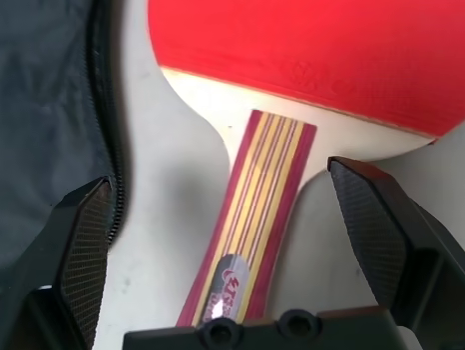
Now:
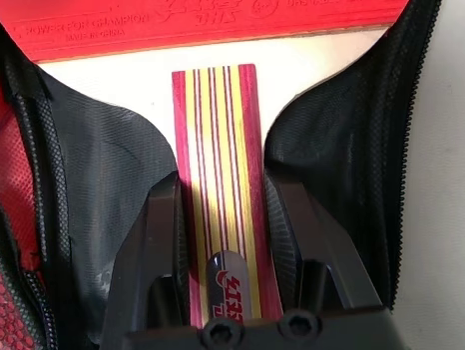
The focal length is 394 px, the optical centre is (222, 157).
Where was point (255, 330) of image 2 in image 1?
on the gripper
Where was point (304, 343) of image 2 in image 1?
on the gripper
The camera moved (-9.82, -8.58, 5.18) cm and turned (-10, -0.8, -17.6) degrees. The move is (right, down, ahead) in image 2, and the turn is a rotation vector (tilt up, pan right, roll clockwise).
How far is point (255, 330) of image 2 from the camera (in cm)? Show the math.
Match in image 1: it moves with the camera, so can't triangulate
Estimated depth: about 6.5 cm
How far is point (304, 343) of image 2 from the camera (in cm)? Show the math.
Match in image 1: it moves with the camera, so can't triangulate
Estimated depth: about 6.2 cm
